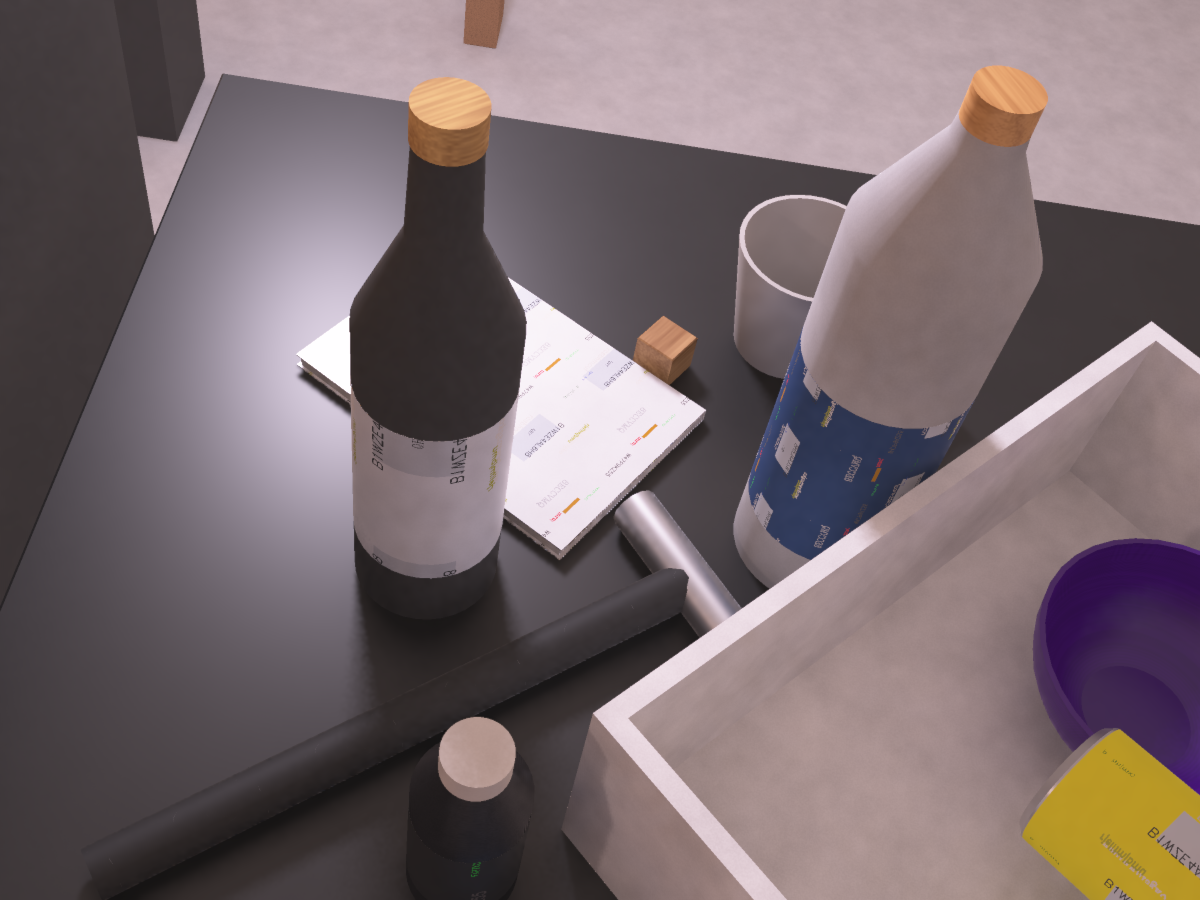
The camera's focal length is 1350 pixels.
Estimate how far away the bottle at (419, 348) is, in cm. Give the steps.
Physical size ≈ 7.3 cm
Edge pixels: (350, 348), (524, 348)
Size in pixels = 524 − 350 = 174 px
Depth = focal length × physical size ÷ size in pixels = 1350 × 7.3 ÷ 174 = 56.6 cm
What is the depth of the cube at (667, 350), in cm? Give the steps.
Physical size ≈ 3.6 cm
Edge pixels: (642, 334), (689, 365)
Size in pixels = √((689 − 642)² + (365 − 334)²) = 56 px
Depth = focal length × physical size ÷ size in pixels = 1350 × 3.6 ÷ 56 = 86.8 cm
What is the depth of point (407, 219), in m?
0.526
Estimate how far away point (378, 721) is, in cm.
63.6
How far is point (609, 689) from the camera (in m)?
0.691
